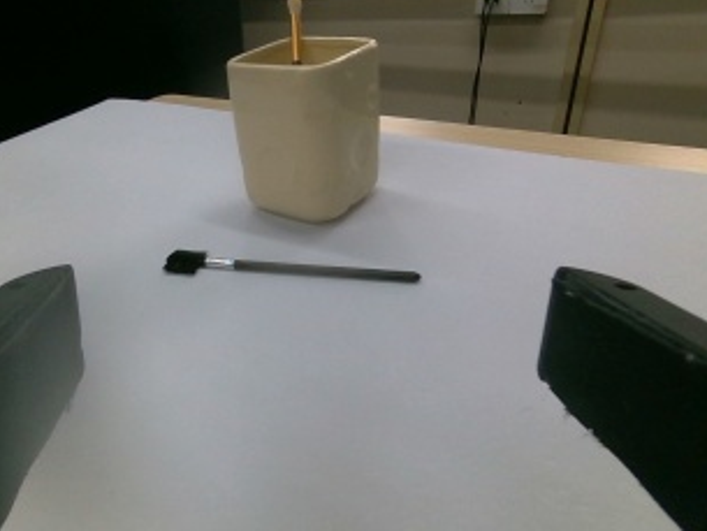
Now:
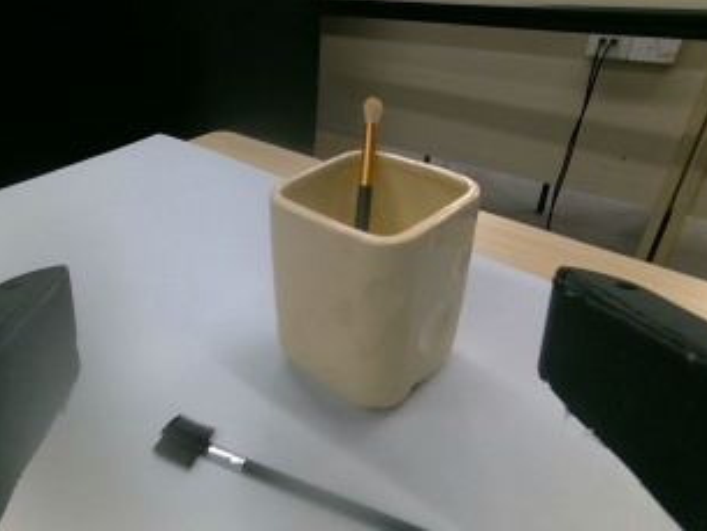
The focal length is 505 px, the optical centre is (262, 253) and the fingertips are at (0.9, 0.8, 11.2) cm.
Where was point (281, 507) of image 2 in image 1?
[268, 282]
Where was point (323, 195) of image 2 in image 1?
[267, 61]
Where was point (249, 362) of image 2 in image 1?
[224, 216]
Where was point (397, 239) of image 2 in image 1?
[323, 65]
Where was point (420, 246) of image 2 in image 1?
[339, 72]
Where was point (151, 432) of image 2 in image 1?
[159, 261]
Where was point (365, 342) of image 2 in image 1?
[310, 159]
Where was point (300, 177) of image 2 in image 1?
[248, 54]
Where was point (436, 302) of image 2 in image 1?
[358, 126]
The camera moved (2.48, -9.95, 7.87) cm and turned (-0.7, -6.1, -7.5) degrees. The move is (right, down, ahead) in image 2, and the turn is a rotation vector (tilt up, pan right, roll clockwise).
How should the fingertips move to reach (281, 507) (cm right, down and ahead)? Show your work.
Match in image 1: (268, 282)
Lens distortion: small
Corrected for the turn = (268, 282) rotated by (0.7, 6.1, 7.5) degrees = (318, 280)
Shift in y = 280 − 507 = -227 px
Pixels from centre = 280 − 253 = 27 px
Depth = (focal length × move down − pixels from centre × move ahead) / shift = (505 × (-9.95) − 27 × 7.87) / (-227) = (-5024.75 − 212.49) / (-227) = -5237.24 / (-227) = 23.1 cm
Right of the camera = (x − centre x) × depth / focal length = (281 − 262) × 23.1 / 505 = 0.9 cm
Down from the camera = (y − centre y) × depth / focal length = (507 − 253) × 23.1 / 505 = 11.6 cm
From the fingertips = (right, down, depth) − fingertips = (0.9, 11.6, 23.1) − (0.9, 0.8, 11.2) = (0.0, 10.8, 11.9) cm
Between the fingers? no
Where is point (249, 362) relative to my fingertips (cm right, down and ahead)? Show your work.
Match in image 1: (224, 216)
Lens distortion: small
Corrected for the turn = (224, 216) rotated by (0.7, 6.1, 7.5) degrees = (283, 209)
Shift in y = 209 − 362 = -153 px
Pixels from centre = 209 − 253 = -44 px
Depth = (focal length × move down − pixels from centre × move ahead) / shift = (505 × (-9.95) − (-44) × 7.87) / (-153) = (-5024.75 − (-346.28)) / (-153) = -4678.47 / (-153) = 30.6 cm
Right of the camera = (x − centre x) × depth / focal length = (249 − 262) × 30.6 / 505 = -0.8 cm
Down from the camera = (y − centre y) × depth / focal length = (362 − 253) × 30.6 / 505 = 6.6 cm
From the fingertips = (right, down, depth) − fingertips = (-0.8, 6.6, 30.6) − (0.9, 0.8, 11.2) = (-1.7, 5.8, 19.4) cm
Between the fingers? no
